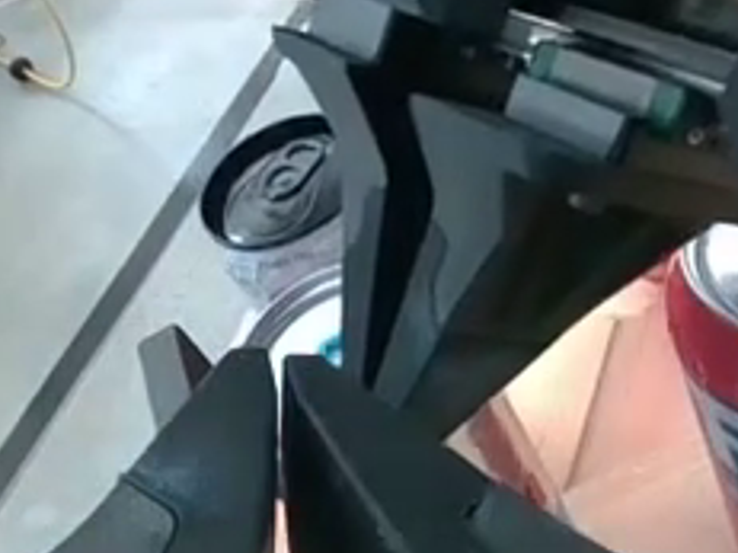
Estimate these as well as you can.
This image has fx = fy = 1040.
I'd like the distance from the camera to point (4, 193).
7.4 ft
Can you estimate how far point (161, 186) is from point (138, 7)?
2.5 ft
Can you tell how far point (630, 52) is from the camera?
0.5 ft
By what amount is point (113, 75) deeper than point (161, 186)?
1.2 ft
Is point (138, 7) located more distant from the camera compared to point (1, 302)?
Yes
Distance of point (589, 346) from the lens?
1.4 ft
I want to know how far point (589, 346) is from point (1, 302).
5.8 ft
